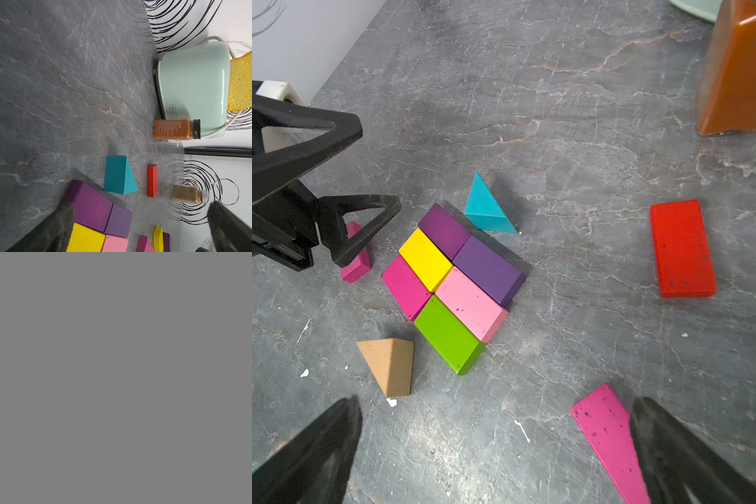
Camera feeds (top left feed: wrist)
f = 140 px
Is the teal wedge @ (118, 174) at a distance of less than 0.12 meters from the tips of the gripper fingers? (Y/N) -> Y.
